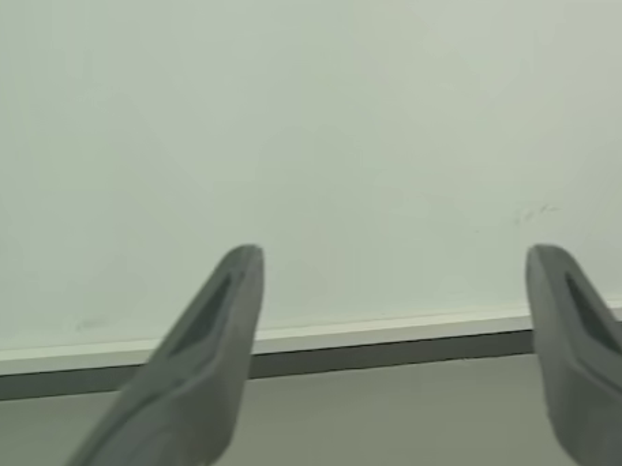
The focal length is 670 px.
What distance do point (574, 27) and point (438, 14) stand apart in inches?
5.18

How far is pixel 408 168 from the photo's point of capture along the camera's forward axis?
662 mm

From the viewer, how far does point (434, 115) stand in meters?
0.633

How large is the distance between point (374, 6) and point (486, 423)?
45.5 cm

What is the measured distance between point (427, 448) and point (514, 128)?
34.9cm

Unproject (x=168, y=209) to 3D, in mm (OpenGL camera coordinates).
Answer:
(-137, 24, -676)

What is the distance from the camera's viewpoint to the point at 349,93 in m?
0.619

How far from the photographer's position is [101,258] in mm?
702

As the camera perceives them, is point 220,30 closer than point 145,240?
Yes

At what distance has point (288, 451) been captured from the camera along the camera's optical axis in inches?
27.86

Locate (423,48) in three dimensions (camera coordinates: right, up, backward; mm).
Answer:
(104, 169, -599)

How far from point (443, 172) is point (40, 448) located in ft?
1.695

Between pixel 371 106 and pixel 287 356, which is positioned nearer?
pixel 371 106

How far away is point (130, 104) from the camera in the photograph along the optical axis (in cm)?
61.9

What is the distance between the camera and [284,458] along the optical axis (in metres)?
0.702

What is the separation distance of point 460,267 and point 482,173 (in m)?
0.116

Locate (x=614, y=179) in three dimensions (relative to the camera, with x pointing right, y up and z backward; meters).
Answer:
(0.326, 0.059, -0.678)

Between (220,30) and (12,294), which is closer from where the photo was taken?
(220,30)

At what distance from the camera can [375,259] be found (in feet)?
2.350

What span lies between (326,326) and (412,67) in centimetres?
31.1

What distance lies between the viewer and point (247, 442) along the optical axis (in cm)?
72.0
